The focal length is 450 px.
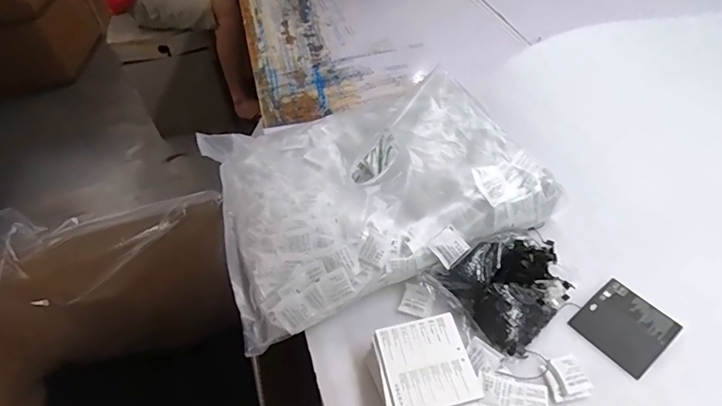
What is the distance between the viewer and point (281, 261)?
0.564 metres

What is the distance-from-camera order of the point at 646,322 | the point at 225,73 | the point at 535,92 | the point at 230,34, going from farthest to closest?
the point at 225,73 > the point at 230,34 > the point at 535,92 > the point at 646,322

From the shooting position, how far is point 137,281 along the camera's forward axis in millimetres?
942

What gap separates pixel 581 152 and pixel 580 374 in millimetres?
459

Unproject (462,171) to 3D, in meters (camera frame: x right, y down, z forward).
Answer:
(0.143, -0.045, 0.628)

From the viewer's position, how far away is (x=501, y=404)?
0.479 metres

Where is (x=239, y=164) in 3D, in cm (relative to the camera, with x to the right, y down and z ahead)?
(-18.4, -5.8, 67.4)

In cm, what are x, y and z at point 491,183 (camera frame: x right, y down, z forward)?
(17.6, -2.6, 60.3)

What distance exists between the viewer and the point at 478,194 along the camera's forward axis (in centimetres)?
59.1

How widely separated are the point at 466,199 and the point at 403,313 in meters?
0.170

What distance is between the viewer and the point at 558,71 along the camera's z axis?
0.841 meters

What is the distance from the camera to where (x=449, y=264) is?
0.561 metres

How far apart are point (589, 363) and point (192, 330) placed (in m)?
0.917

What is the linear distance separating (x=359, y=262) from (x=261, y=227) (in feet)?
0.475

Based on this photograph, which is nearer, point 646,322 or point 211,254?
point 646,322

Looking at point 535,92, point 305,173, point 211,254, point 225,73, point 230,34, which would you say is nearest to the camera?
point 305,173

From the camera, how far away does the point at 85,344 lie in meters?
1.013

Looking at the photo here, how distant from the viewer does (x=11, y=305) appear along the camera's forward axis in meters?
0.838

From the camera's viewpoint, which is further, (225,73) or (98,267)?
(225,73)

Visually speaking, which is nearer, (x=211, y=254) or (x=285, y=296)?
(x=285, y=296)

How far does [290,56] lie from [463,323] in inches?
30.24

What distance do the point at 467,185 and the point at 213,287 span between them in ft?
2.314

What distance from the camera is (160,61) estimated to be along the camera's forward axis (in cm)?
196.3
